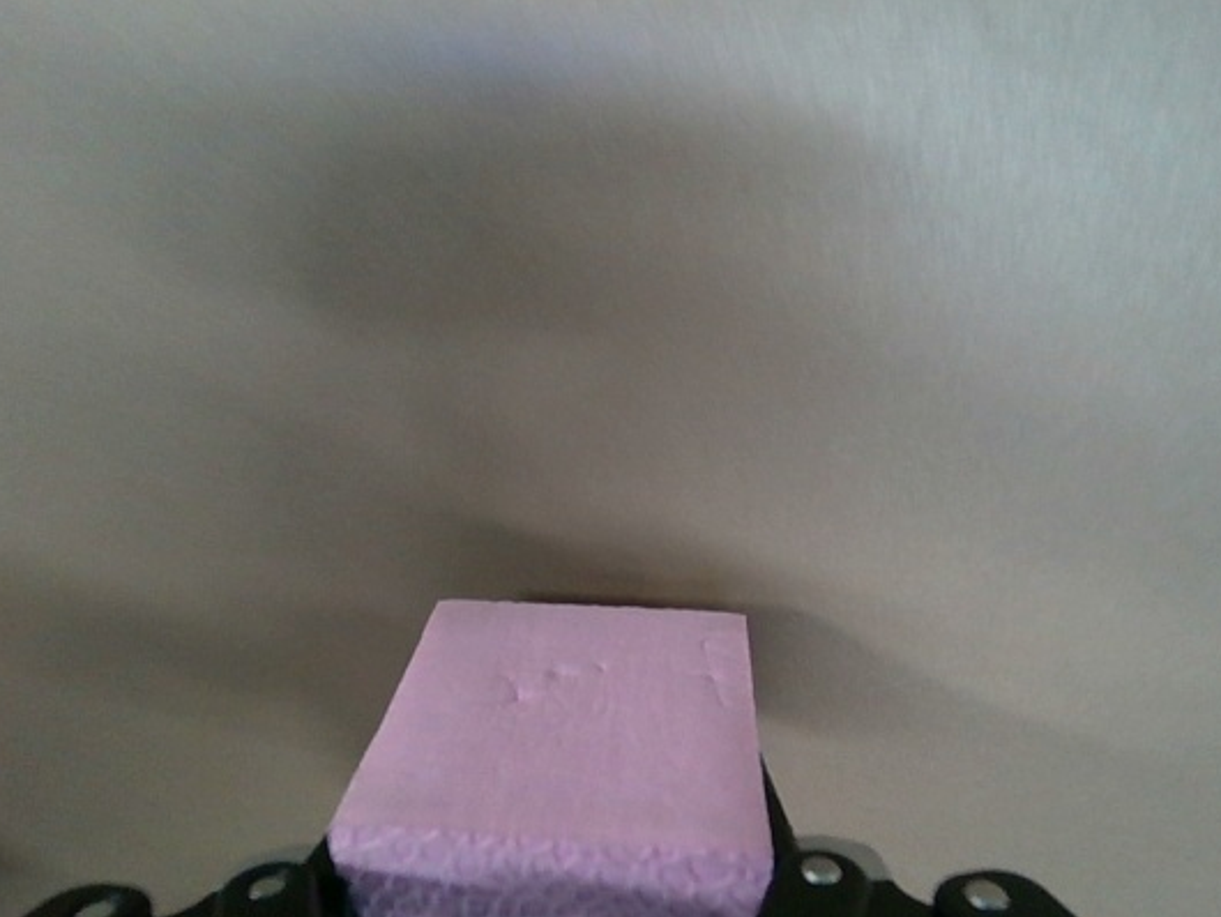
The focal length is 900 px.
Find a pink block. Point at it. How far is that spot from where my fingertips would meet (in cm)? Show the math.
Where the fingertips would meet: pixel (573, 784), depth ≈ 16.4 cm
Pink block: pixel (551, 830), depth ≈ 11.6 cm
Ahead = object depth − fingertip depth = 11.6 − 16.4 = -4.8 cm
Right of the fingertips ≈ 0.0 cm
Down from the fingertips ≈ -1.1 cm
Straight-line distance = √(ahead² + right² + down²) = √((-4.8)² + 0.0² + (-1.1)²) = 4.9 cm
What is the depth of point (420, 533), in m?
0.177
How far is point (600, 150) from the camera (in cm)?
14.9
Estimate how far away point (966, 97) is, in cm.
13.9
